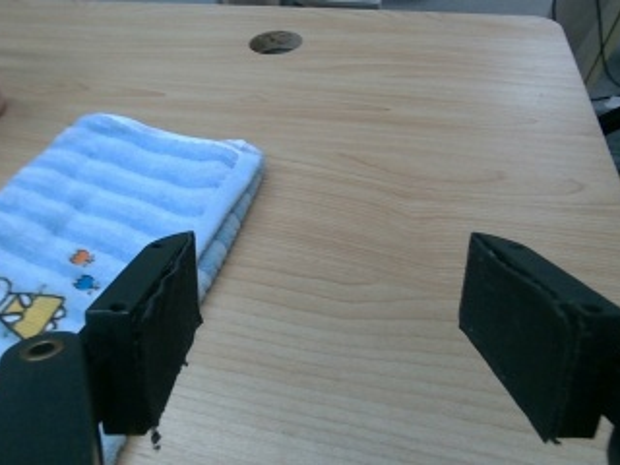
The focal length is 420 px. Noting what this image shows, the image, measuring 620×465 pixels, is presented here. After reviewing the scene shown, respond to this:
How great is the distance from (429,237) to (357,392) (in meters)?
0.092

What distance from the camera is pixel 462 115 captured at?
29.4 centimetres

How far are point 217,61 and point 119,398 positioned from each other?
0.350 m

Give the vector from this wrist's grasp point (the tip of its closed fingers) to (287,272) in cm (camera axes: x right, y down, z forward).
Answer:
(-1.6, 1.3, 9.6)

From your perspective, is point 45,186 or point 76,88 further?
point 76,88

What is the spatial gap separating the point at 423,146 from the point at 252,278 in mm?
143

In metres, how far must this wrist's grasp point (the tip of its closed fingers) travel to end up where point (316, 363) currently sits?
0.080

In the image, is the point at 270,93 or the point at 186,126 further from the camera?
the point at 270,93

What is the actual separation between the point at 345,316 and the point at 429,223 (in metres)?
0.073

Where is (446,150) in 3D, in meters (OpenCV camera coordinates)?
(0.086, -0.052, 0.269)

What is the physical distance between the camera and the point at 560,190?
0.241 meters

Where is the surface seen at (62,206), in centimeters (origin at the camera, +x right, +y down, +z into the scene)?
(-13.2, -1.4, 21.9)

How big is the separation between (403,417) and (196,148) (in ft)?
0.582

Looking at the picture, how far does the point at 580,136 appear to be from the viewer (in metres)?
0.274

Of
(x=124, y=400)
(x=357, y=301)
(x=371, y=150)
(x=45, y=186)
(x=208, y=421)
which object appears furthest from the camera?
(x=371, y=150)

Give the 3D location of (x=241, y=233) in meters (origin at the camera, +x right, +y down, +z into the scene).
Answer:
(-0.038, 0.001, 0.228)

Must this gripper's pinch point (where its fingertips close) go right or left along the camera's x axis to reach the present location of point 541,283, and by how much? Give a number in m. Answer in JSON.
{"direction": "right", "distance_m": 0.036}

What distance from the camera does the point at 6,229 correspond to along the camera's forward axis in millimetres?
203

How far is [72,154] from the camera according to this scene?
0.246m

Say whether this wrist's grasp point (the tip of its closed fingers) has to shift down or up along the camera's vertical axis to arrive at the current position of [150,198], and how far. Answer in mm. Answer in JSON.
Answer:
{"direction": "up", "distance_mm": 25}

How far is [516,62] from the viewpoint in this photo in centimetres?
34.1

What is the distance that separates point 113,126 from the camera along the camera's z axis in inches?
10.01

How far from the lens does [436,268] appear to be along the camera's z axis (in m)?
0.208

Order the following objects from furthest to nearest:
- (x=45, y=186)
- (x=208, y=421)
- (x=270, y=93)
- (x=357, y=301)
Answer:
(x=270, y=93) → (x=45, y=186) → (x=357, y=301) → (x=208, y=421)

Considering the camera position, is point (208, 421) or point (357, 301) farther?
point (357, 301)

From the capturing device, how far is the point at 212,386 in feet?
0.562

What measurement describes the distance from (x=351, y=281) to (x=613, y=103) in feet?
5.014
